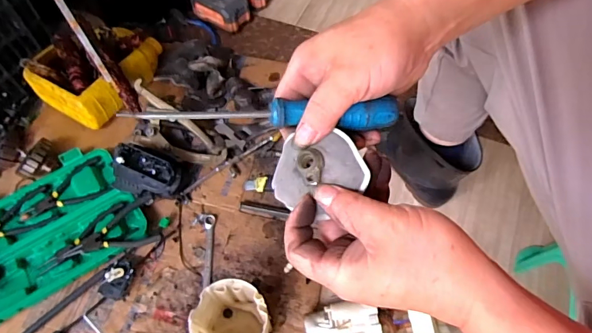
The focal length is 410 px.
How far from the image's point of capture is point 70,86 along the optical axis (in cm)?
77.7

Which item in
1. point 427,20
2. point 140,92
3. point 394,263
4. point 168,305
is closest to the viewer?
point 394,263

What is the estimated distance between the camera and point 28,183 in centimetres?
77.2

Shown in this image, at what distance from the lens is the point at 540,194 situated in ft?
1.264

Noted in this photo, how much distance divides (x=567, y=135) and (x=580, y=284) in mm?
122

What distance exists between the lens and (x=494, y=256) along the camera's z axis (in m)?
0.698

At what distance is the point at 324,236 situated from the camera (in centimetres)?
28.4

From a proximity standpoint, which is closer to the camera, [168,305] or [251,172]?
[168,305]

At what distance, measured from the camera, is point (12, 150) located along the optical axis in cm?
77.8

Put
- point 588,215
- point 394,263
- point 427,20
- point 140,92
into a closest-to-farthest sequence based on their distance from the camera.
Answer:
point 394,263
point 427,20
point 588,215
point 140,92

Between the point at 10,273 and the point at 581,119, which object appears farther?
the point at 10,273

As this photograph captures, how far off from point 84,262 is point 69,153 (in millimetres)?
221

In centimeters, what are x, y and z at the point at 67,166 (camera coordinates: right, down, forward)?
(-43.2, 0.1, 77.5)

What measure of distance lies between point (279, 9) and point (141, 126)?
45.2 centimetres

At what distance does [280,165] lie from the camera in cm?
29.8

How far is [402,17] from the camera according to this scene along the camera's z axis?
264 mm

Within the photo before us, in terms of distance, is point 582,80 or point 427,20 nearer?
point 427,20

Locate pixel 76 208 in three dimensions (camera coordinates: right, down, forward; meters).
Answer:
(-0.396, 0.075, 0.740)

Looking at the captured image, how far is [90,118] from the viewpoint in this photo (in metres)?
0.781

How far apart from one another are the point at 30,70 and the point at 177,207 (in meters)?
0.394

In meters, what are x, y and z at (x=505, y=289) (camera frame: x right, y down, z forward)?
(0.116, 0.068, 0.227)

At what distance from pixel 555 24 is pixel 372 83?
0.640 feet

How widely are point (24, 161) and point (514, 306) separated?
796 mm
